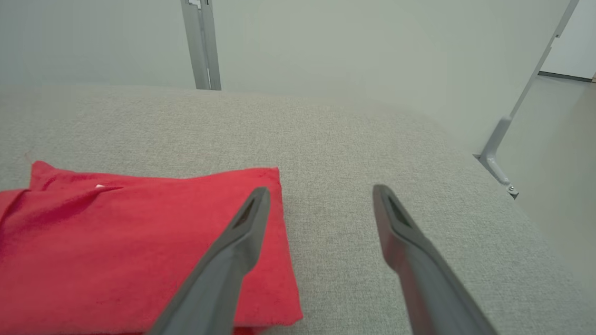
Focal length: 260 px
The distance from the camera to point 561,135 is one hundred sixty-one centimetres.
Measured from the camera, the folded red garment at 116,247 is sixteen centimetres away.
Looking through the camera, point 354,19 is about sixty-eight centimetres away.
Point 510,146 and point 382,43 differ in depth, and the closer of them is point 382,43.
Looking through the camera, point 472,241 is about twenty-three centimetres away.
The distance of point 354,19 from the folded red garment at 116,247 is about seventy-three centimetres.
